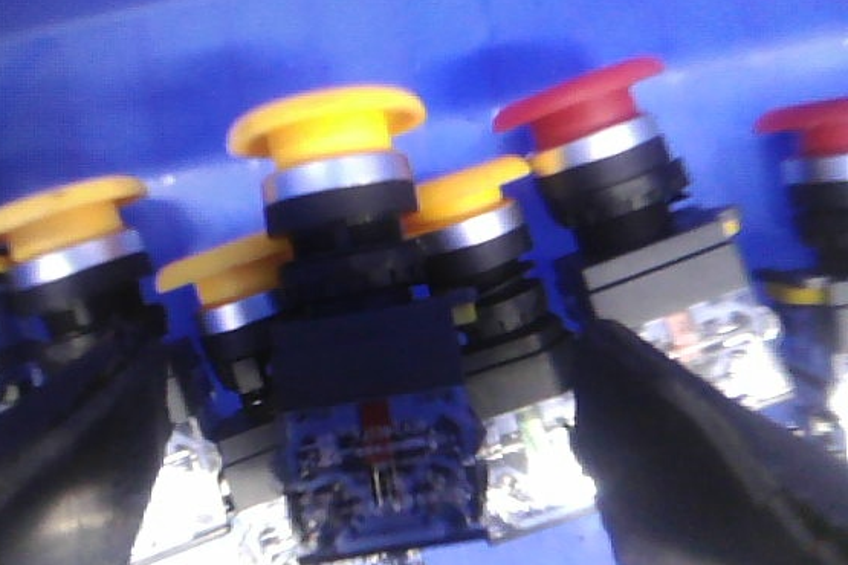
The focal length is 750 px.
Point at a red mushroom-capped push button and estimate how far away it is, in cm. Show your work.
Pixel: (595, 101)
Edge pixels: (572, 80), (592, 133)
Apparent span = sqrt((592 - 572)^2 + (133 - 80)^2) = 57 px
Real span ≈ 1.1 cm
Depth = focal length * real span / apparent span = 750 * 1.1 / 57 = 14.5 cm
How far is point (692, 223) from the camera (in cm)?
15.1
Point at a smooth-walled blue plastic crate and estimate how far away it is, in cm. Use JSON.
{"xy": [109, 12], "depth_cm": 17.9}
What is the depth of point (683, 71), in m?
0.180
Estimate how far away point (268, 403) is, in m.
0.147
